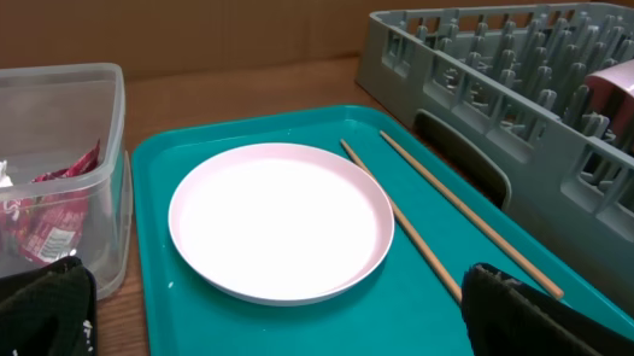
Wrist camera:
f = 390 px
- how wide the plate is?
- 18 cm
